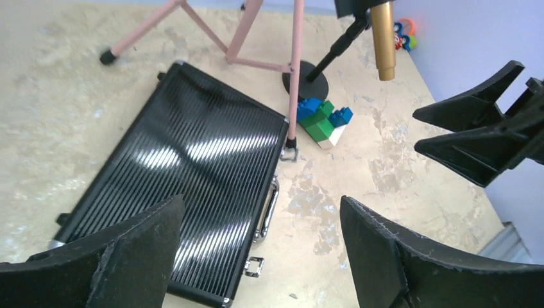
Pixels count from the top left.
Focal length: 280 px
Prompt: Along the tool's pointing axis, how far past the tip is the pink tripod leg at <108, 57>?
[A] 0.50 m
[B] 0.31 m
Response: B

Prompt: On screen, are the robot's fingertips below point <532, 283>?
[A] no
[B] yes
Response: A

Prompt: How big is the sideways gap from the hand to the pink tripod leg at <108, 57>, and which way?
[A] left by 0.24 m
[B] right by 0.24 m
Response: A

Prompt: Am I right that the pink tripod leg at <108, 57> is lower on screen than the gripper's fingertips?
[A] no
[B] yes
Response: A

